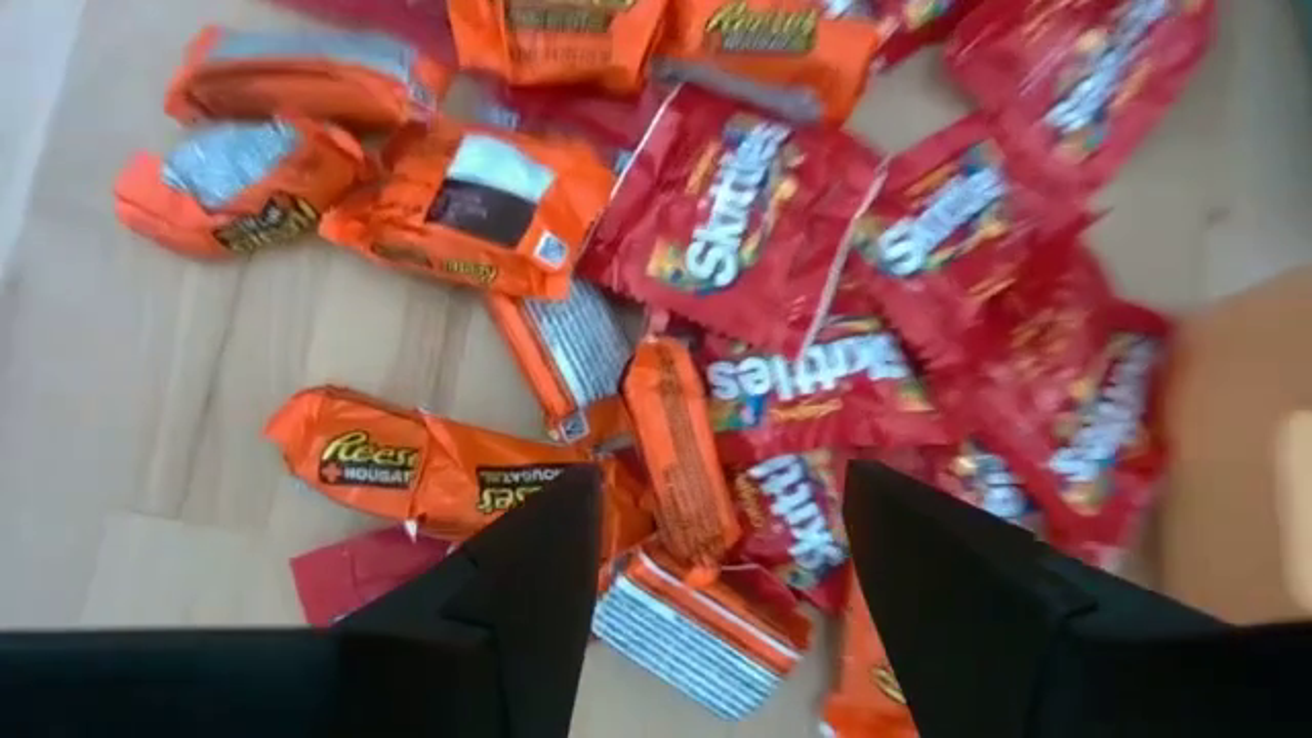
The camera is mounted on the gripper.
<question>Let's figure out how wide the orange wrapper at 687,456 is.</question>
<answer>0.019 metres or so.</answer>
